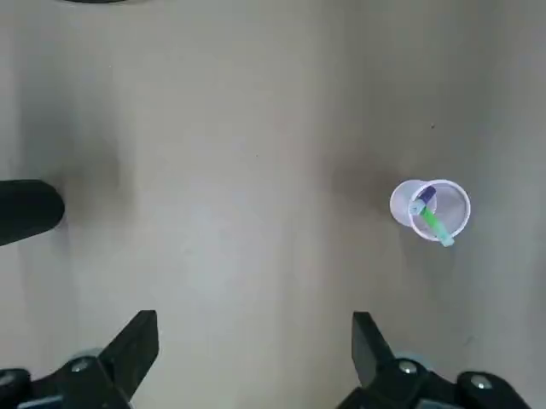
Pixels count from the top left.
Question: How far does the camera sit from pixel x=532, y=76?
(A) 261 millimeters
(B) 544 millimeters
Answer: (B) 544 millimeters

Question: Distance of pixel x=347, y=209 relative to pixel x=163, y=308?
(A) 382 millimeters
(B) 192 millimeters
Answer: (A) 382 millimeters

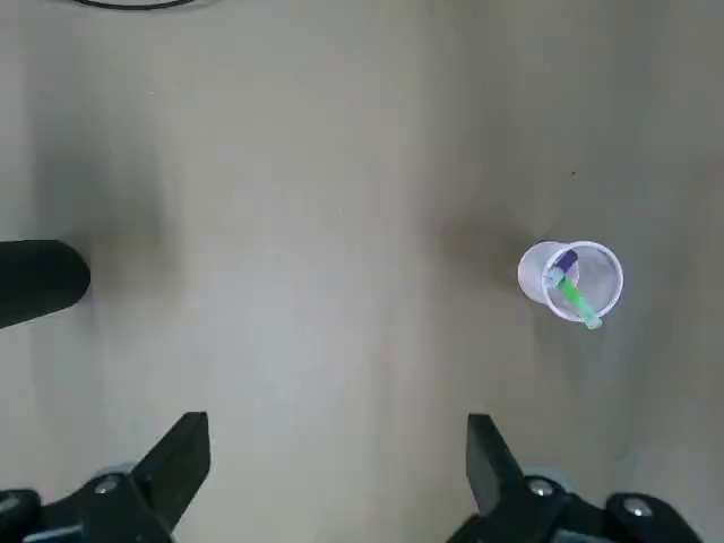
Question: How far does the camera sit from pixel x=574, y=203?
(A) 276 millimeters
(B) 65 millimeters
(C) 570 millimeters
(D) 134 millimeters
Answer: (C) 570 millimeters

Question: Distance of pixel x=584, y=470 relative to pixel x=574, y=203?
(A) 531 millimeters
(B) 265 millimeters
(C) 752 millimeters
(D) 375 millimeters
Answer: (D) 375 millimeters

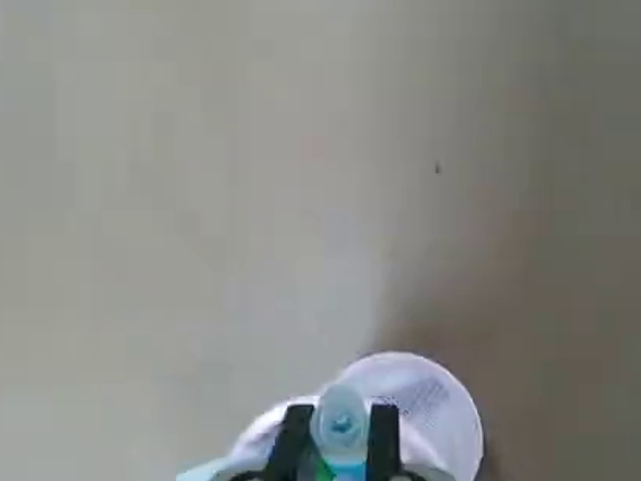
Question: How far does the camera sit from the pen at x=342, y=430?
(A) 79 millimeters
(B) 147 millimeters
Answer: (B) 147 millimeters

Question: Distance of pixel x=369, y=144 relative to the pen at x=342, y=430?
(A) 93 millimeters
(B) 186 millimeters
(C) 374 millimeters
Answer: (B) 186 millimeters

